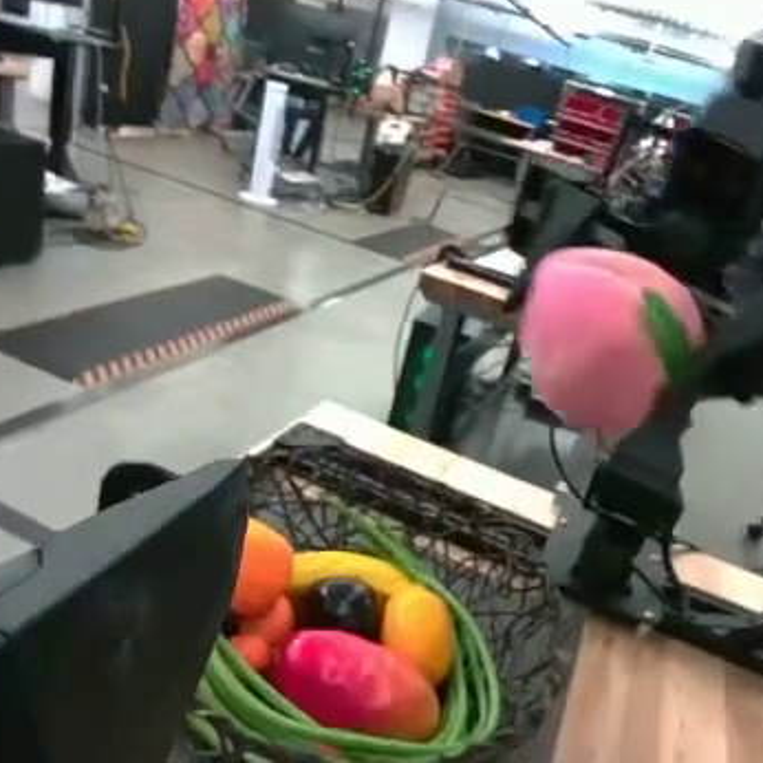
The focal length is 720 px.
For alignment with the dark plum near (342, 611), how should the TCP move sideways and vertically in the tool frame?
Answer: Left by 9.9 cm, down by 28.0 cm
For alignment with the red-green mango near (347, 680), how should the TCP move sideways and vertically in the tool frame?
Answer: Left by 8.6 cm, down by 28.2 cm
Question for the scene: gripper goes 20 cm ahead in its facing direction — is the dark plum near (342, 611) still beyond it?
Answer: Yes
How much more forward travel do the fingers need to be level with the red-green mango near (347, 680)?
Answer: 26.0 cm
